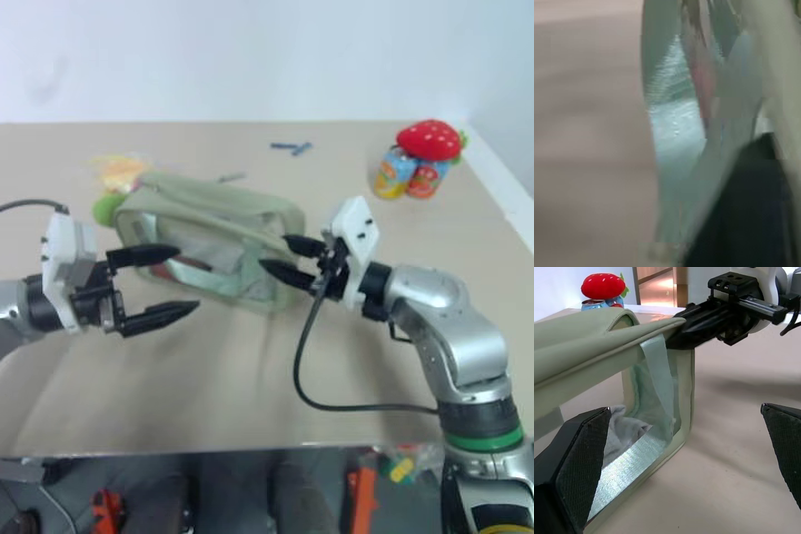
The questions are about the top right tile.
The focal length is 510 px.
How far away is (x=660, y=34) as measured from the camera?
7.95 inches

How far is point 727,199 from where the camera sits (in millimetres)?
71

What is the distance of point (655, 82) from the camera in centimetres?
21.5

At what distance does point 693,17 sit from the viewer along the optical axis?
0.180 metres

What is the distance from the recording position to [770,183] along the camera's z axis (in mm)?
71

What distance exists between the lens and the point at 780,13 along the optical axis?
9.6cm

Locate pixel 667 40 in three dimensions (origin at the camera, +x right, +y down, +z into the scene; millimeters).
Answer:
(0, -36, 199)

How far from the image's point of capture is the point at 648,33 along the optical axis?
0.209 meters

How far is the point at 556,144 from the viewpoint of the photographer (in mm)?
285

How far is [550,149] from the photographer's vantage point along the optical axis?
11.11 inches
